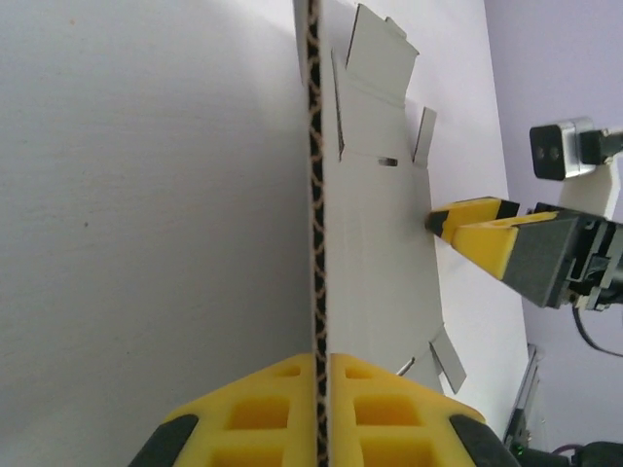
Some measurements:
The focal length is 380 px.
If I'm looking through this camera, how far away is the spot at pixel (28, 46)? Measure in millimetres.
The spot at pixel (28, 46) sits about 104 mm away.
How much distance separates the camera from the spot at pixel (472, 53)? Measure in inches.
About 21.9 in.
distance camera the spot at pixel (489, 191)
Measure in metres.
Approximately 0.553 m.
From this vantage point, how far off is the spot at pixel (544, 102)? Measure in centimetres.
Estimated at 62.0 cm.
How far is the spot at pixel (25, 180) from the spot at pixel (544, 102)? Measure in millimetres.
It comes to 724 mm.
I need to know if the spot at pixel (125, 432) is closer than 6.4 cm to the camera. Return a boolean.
False
